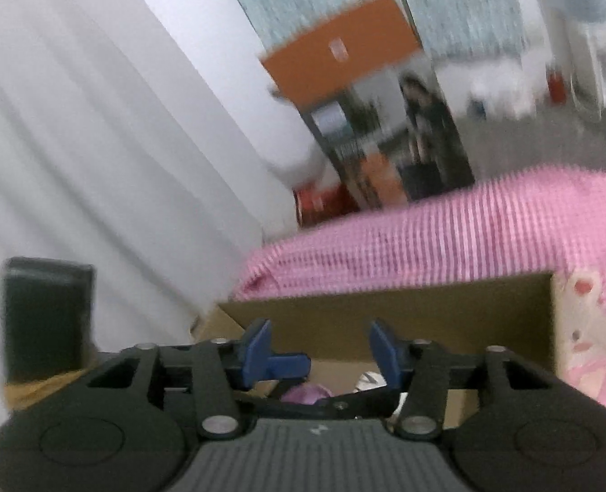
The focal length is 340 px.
Prompt: The spot at (511, 44) and the spot at (225, 7): which of them is farther from the lens? Use a full sentence.
Response: Between the spot at (511, 44) and the spot at (225, 7), the object deeper in the scene is the spot at (225, 7).

Prompt: Checking: how far is the spot at (139, 70) from my camera right now? Use a full sentence.
Response: The z-distance from the camera to the spot at (139, 70) is 1.22 m.

Prompt: Using depth, how far is the spot at (300, 265) from the spot at (139, 70)? Use a full sentence.
Response: The distance from the spot at (300, 265) to the spot at (139, 70) is 1.30 m.

Prompt: Which would the camera see as farther away: the spot at (226, 402) or the spot at (209, 149)? Use a full sentence.
Response: Between the spot at (226, 402) and the spot at (209, 149), the object deeper in the scene is the spot at (209, 149).

Prompt: camera to the spot at (300, 265) longer than camera to the spot at (335, 180)? True or false?
Response: false

Prompt: Please give distance of the spot at (209, 149) from the spot at (335, 180). Use a full sentence.
Response: From the spot at (209, 149) to the spot at (335, 180) it is 0.57 m.

